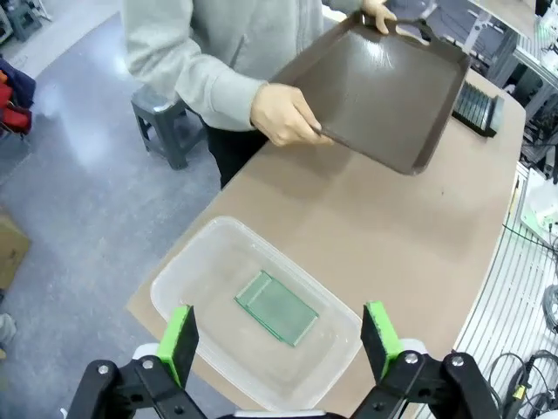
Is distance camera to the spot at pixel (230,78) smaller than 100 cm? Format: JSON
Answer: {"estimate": true}
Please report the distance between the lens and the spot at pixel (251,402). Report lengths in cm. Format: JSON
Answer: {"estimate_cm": 50.2}
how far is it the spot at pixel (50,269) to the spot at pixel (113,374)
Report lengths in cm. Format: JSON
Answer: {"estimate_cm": 187.1}
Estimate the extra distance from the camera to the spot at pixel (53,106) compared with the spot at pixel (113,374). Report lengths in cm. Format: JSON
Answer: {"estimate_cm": 183.8}
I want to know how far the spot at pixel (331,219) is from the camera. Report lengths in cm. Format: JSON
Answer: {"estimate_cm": 64.7}
